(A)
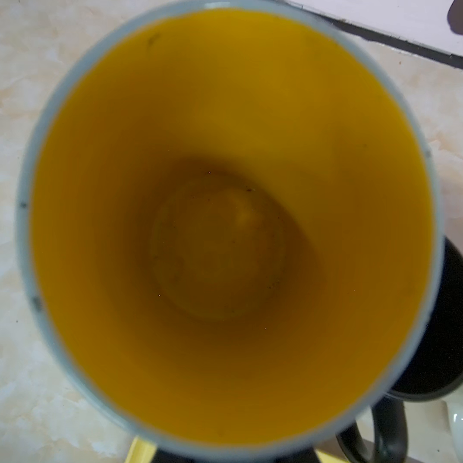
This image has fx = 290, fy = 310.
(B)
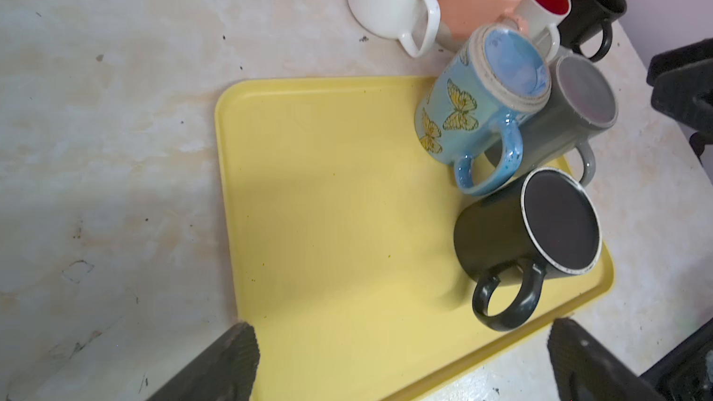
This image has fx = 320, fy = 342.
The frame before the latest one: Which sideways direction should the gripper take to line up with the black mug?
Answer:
right
